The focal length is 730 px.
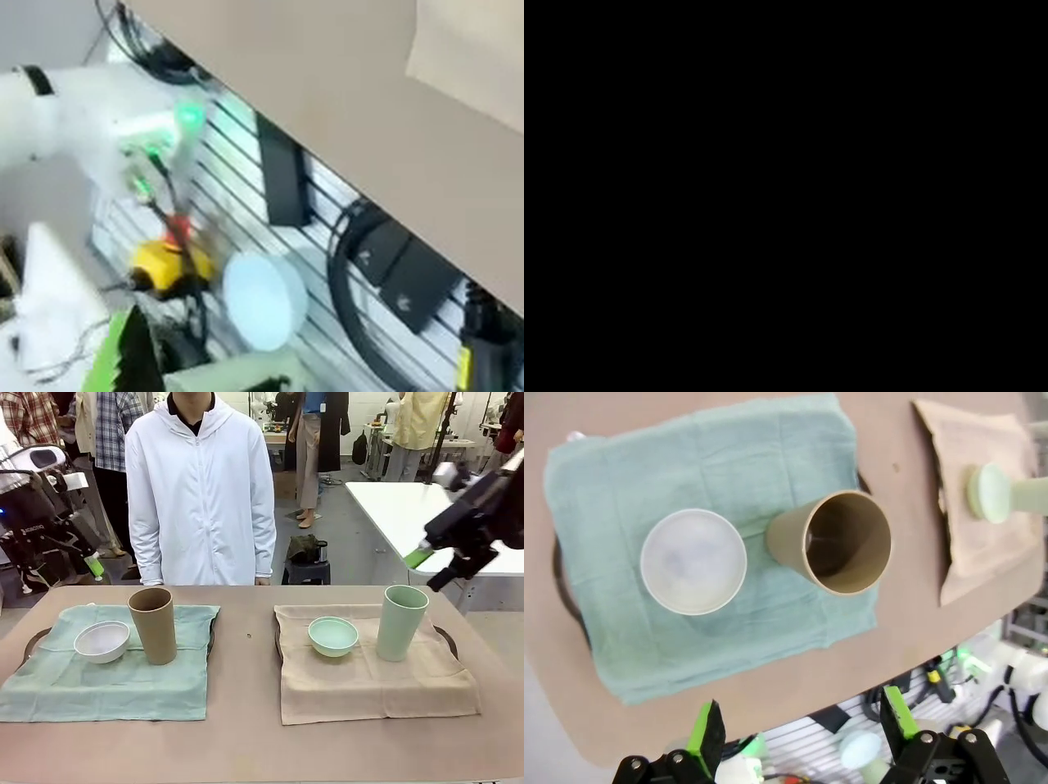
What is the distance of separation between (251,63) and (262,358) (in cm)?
37.0

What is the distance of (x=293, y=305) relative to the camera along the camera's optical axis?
0.797m

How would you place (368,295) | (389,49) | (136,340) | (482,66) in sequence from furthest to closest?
(368,295)
(389,49)
(482,66)
(136,340)

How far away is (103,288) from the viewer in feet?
3.725

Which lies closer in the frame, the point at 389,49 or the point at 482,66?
the point at 482,66

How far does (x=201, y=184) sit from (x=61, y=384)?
0.501 meters

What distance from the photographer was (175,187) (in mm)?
963

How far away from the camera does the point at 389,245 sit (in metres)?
0.708

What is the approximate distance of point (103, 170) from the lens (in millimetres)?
944

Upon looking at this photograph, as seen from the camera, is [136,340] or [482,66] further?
[482,66]

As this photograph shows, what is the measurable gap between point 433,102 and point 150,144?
525 millimetres

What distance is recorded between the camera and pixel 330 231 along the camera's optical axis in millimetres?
782

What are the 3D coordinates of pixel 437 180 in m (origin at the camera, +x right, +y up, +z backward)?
(0.118, 0.009, -0.486)

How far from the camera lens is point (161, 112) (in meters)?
0.929

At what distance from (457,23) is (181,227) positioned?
0.584 m

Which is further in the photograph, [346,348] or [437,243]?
[346,348]

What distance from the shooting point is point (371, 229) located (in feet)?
2.371

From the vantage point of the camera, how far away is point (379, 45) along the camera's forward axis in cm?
50.2

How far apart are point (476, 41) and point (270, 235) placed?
47.5 centimetres

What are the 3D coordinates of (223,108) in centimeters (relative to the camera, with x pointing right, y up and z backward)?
(-4.7, 10.6, -88.4)

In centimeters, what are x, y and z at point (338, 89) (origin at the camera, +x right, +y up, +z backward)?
(5.7, 7.9, -54.0)

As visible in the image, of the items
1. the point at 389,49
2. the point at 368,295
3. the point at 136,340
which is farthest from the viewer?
the point at 368,295

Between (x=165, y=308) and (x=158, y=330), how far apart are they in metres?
0.037
